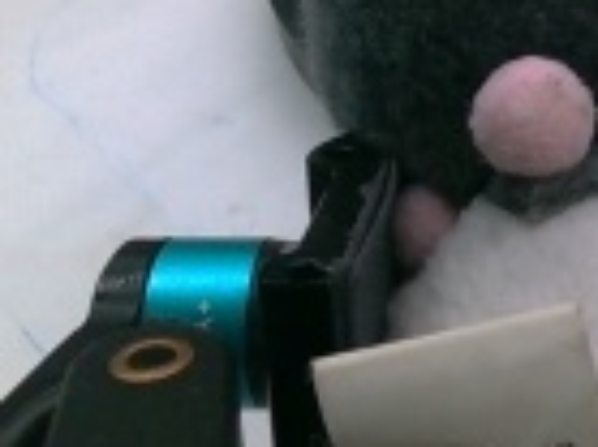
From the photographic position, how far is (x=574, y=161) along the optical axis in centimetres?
8.0

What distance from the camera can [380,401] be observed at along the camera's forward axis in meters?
0.073

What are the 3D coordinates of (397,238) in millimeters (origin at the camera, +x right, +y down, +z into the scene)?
(10, 1, 93)

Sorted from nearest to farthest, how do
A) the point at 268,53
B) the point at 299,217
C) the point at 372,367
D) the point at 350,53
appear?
the point at 372,367
the point at 350,53
the point at 299,217
the point at 268,53

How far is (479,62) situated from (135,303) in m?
0.037

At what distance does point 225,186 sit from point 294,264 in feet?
0.800

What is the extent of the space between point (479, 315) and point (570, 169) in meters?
0.015

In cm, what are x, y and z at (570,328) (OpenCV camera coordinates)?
(2.0, 0.8, 6.7)

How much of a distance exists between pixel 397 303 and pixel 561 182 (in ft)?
0.066

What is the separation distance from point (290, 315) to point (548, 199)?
0.081 ft

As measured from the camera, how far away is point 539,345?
0.068 m

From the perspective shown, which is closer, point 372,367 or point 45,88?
point 372,367

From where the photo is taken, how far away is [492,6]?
0.268 ft

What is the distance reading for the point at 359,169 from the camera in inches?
3.74

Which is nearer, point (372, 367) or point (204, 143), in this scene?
point (372, 367)

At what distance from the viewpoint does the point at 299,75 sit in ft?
1.108

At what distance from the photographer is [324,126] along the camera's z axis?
0.327 m

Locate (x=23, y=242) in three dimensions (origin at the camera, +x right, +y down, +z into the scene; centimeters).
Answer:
(-8.6, 0.5, 32.8)

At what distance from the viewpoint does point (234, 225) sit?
31.8cm

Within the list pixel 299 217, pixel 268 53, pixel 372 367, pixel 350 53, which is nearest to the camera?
pixel 372 367

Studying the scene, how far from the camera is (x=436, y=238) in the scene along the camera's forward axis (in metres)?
0.091

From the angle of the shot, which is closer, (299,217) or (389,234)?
(389,234)

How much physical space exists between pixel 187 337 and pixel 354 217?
0.064 ft
